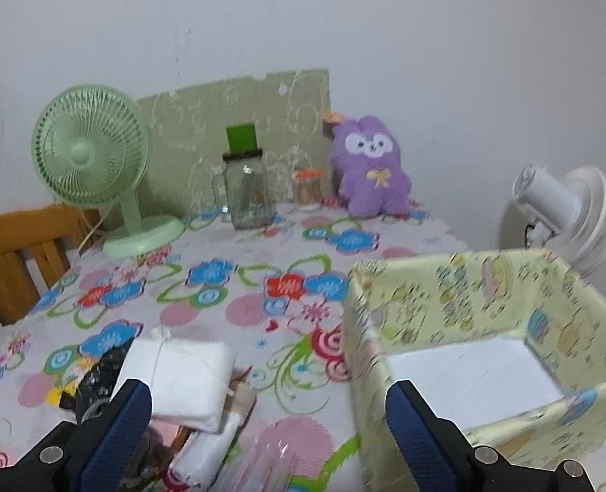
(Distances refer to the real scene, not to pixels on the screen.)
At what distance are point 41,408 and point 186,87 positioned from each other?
61.9 centimetres

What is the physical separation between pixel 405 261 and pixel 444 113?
58.5cm

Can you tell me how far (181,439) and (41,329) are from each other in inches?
12.84

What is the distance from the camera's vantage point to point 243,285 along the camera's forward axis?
0.426 meters

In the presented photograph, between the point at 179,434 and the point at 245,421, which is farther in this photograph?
the point at 245,421

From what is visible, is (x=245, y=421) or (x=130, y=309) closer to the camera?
(x=245, y=421)

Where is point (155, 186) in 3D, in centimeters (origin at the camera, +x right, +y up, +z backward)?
(-31.8, 13.9, -69.3)

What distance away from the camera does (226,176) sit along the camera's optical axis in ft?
1.879

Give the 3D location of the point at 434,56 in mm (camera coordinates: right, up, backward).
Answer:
(292, 418, -623)

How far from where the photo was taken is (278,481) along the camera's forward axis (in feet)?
0.573

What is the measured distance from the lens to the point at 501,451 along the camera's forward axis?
0.380 feet

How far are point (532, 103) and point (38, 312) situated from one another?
112.6cm

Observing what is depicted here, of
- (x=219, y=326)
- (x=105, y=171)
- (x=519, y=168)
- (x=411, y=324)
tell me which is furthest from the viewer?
(x=519, y=168)

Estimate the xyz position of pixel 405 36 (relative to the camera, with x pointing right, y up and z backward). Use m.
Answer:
(0.226, 0.451, -0.604)

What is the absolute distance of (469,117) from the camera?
681 mm

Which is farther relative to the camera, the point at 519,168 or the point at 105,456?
the point at 519,168

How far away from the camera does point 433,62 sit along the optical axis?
628mm

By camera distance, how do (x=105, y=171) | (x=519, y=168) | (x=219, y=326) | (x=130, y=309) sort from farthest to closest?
(x=519, y=168)
(x=105, y=171)
(x=130, y=309)
(x=219, y=326)

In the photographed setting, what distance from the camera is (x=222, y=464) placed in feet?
0.651

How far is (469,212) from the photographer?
0.773m

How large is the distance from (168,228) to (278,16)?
0.482m

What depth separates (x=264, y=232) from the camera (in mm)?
586

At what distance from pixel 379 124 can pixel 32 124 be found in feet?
2.572
